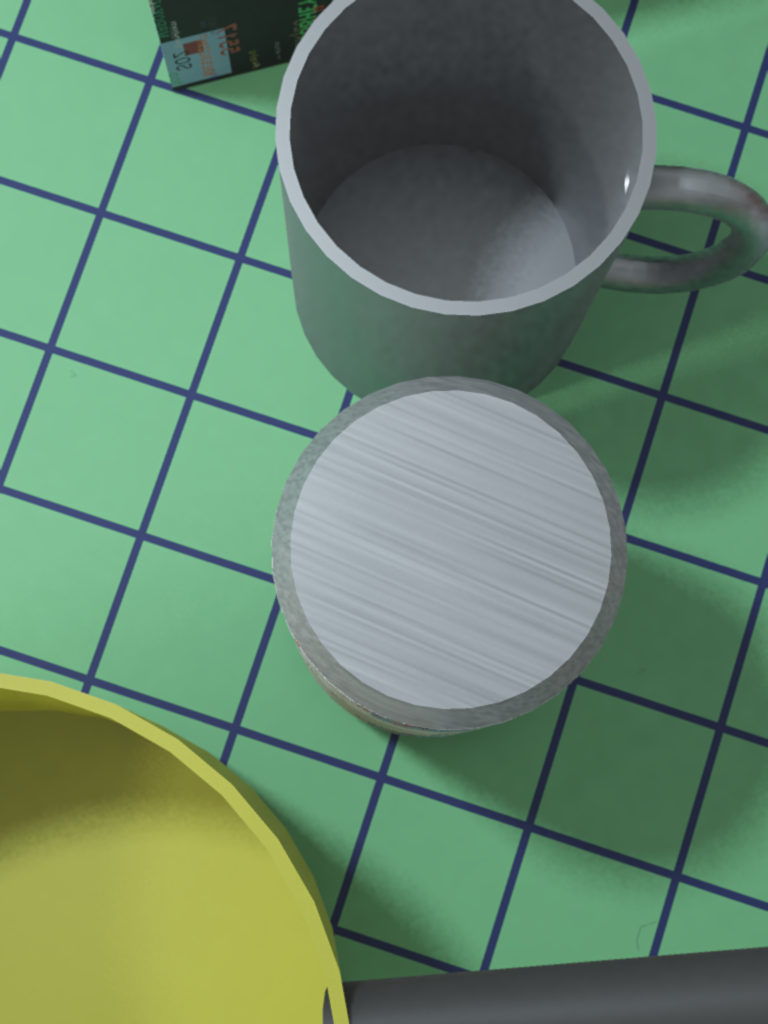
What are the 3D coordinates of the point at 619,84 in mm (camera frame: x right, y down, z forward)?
(52, -95, 363)

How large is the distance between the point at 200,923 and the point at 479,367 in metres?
0.16

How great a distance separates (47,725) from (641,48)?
9.96 inches

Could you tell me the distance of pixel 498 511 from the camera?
0.34 metres

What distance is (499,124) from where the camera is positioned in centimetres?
43.6

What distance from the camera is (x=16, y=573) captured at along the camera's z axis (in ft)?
1.45

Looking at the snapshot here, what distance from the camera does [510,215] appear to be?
456 millimetres

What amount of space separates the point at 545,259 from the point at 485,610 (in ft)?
0.50

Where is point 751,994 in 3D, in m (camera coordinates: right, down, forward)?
(0.073, 0.096, 0.323)

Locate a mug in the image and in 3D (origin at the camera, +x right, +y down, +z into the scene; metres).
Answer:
(478, 187), at (0.026, -0.091, 0.457)

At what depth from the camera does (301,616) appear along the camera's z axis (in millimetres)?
333

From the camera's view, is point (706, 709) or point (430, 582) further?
point (706, 709)

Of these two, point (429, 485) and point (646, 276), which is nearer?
point (429, 485)

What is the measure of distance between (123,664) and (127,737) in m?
0.02

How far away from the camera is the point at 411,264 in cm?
45.3

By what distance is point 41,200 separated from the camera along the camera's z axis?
45.8 cm

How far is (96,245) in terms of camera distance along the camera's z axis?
1.498ft
